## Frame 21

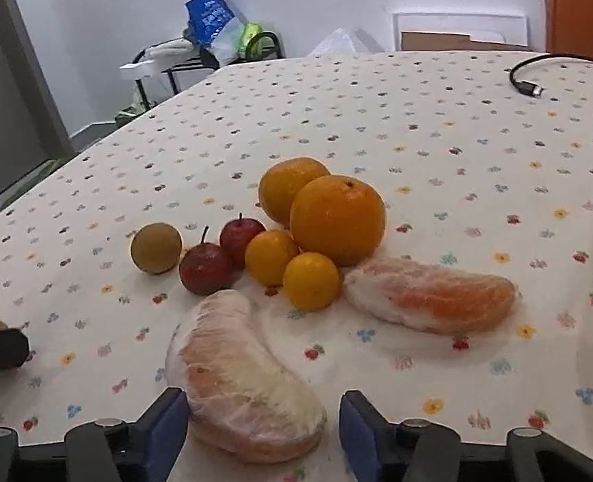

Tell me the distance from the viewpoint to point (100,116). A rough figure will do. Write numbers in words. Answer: two hundred seventy-two centimetres
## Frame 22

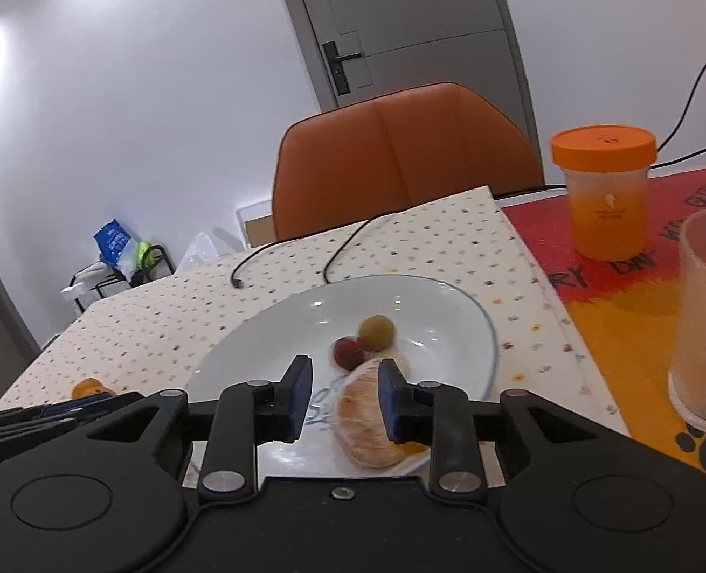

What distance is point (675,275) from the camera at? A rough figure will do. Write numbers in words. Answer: twenty-six centimetres
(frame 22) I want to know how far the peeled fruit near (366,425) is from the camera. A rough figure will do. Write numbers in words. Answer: twenty-one centimetres
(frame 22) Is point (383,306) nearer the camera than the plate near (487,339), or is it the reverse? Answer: the plate near (487,339)
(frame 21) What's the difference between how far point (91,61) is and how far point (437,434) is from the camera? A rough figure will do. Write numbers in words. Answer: two hundred forty centimetres
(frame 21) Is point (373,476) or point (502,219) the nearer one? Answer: point (373,476)
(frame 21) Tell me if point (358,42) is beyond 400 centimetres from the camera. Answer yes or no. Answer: no
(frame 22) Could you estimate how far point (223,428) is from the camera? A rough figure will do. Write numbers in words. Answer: seven centimetres
